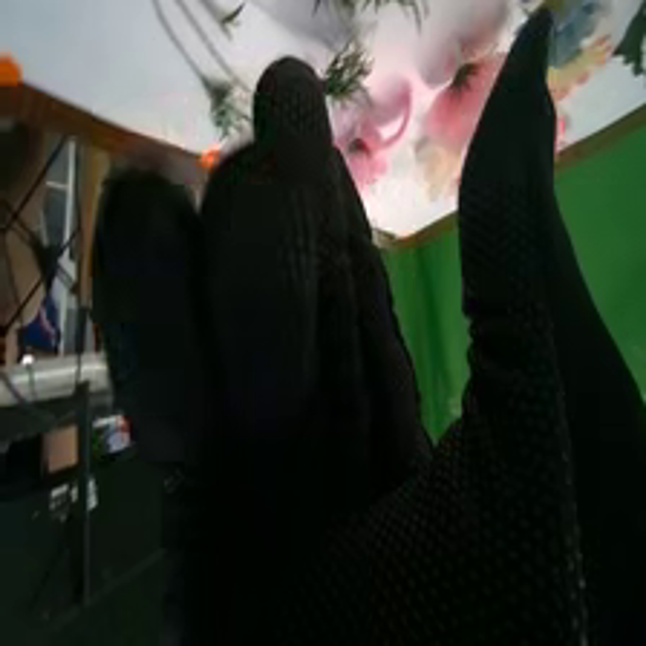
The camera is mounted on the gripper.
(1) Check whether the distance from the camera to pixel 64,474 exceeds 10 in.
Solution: yes
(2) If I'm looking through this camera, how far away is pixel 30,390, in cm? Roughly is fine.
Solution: 52
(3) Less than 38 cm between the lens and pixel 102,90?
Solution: yes
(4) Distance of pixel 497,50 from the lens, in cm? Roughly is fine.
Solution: 20
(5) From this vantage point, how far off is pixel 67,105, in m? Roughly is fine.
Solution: 0.16
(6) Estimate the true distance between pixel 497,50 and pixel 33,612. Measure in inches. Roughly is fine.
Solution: 30
